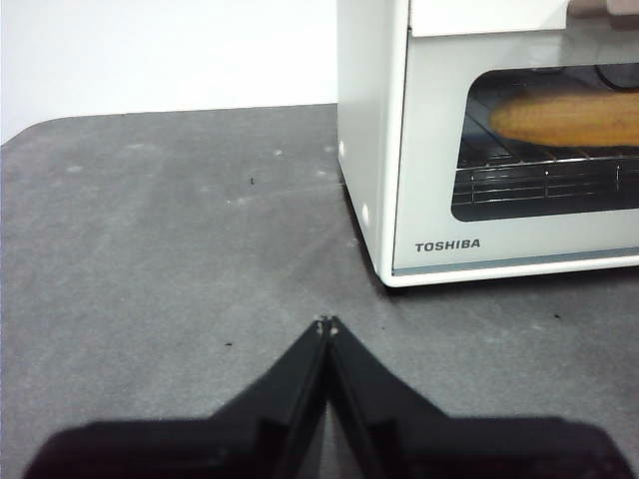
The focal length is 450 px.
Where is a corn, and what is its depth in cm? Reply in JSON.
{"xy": [589, 119], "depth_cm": 24.1}
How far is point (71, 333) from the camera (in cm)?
29.5
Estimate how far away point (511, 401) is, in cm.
24.6
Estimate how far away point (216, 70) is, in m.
0.672
